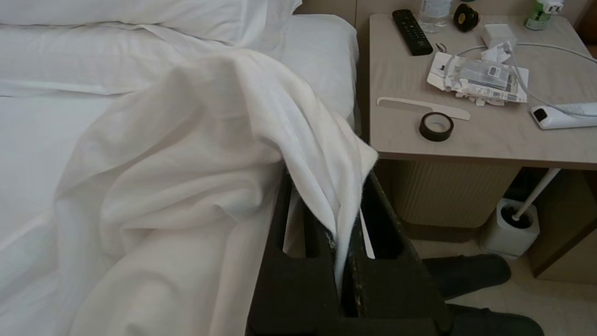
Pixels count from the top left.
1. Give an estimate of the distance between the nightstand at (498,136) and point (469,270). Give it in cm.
49.0 cm
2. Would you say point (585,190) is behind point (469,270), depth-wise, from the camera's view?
No
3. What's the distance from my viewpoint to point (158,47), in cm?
57.3 cm
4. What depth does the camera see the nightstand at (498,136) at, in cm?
62.6 cm
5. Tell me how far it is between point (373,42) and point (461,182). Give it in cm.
39.1 cm
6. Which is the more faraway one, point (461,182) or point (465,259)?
Point (465,259)
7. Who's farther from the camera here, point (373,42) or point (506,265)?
Point (506,265)
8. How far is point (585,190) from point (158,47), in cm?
93.0 cm
